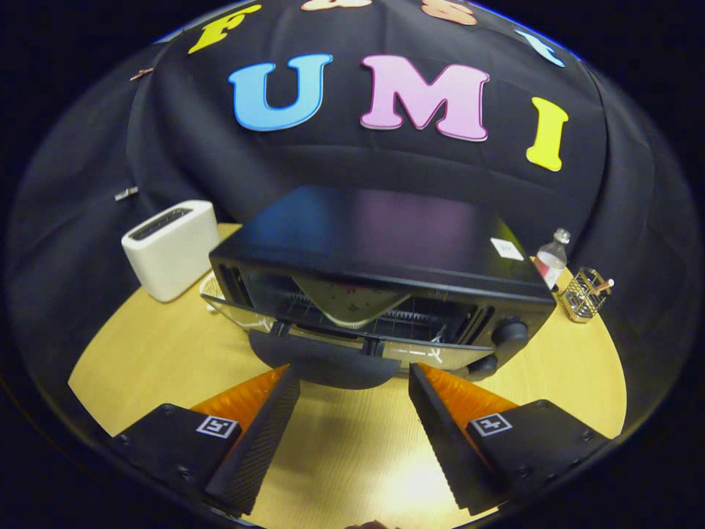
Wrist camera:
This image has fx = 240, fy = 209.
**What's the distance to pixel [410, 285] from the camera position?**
6.8 in.

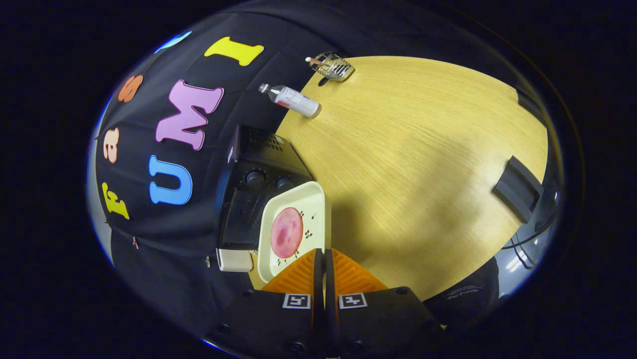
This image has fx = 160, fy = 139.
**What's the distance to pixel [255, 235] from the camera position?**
16.2 in.

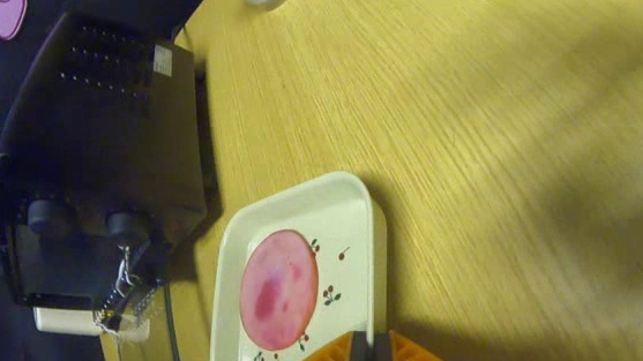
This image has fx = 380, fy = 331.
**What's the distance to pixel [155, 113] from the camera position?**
12.7 in.

